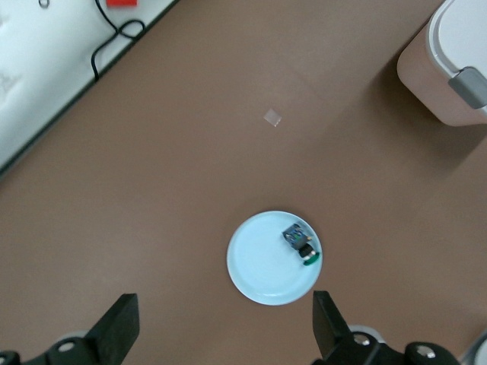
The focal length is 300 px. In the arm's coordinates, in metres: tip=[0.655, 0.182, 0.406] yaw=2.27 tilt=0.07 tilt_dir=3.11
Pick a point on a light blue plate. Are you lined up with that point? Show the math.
Light blue plate: pixel (268, 270)
Going straight down, the gripper lands at: (231, 210)
Offset right in the picture ≈ 0.070 m
Offset up in the picture ≈ -0.120 m
Picture right, in the arm's axes = (cos(yaw), sin(yaw)) = (cos(2.27), sin(2.27)) = (-0.644, 0.765)
Picture up, in the arm's axes = (-sin(yaw), cos(yaw)) = (-0.765, -0.644)
Move = offset right * picture right + offset up * picture up = 0.070 * (-0.644, 0.765) + (-0.120) * (-0.765, -0.644) = (0.047, 0.131) m
New position = tip + move = (0.655, 0.182) + (0.047, 0.131) = (0.702, 0.313) m
Length of the move = sqrt(0.047^2 + 0.131^2) = 0.139 m
Lined up (within 0.02 m)? 0.139 >= 0.02, so no
